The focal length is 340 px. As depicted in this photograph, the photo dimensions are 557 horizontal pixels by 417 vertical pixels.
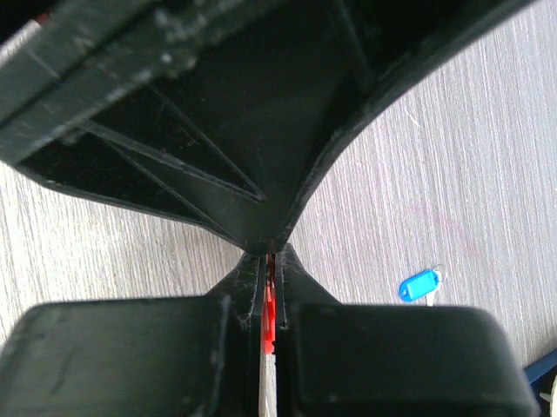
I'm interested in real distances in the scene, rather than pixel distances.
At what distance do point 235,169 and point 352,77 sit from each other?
1.54 inches

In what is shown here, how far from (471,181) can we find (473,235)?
0.198 feet

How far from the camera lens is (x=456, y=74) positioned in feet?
1.210

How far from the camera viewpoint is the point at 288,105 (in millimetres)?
62

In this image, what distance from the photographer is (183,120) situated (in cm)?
6.8

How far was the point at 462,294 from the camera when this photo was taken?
364 millimetres

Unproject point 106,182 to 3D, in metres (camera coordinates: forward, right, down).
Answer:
(0.075, -0.038, -0.006)

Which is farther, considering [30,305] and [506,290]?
[506,290]

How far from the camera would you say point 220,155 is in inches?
3.04

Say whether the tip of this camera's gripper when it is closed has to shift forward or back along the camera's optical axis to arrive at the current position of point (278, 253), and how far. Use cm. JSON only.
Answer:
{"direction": "back", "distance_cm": 2.8}

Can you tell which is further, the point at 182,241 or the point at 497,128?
the point at 497,128

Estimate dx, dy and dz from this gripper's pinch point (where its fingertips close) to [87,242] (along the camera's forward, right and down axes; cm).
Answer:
(8.5, -13.1, 0.6)

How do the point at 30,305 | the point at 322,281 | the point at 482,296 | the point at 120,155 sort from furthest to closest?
the point at 482,296, the point at 322,281, the point at 30,305, the point at 120,155

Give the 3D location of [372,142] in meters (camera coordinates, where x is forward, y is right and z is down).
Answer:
(0.325, 0.089, -0.063)

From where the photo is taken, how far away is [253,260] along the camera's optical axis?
0.379 feet

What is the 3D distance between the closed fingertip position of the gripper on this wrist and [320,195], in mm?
161

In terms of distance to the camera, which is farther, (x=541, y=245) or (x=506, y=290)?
(x=541, y=245)

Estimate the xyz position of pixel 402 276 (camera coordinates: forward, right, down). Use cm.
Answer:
(33.4, 12.1, 6.8)

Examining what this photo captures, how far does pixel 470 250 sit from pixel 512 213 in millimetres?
81

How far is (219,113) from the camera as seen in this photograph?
0.067 meters

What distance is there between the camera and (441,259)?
35.4 centimetres

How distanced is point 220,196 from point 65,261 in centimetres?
19.3

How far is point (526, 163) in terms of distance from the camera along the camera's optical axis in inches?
16.09

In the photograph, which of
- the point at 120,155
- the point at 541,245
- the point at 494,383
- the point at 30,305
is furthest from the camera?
the point at 541,245

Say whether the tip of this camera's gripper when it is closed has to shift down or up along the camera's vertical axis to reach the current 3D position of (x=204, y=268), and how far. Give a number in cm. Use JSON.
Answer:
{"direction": "down", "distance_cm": 2.9}

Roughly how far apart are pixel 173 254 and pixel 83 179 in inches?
7.63
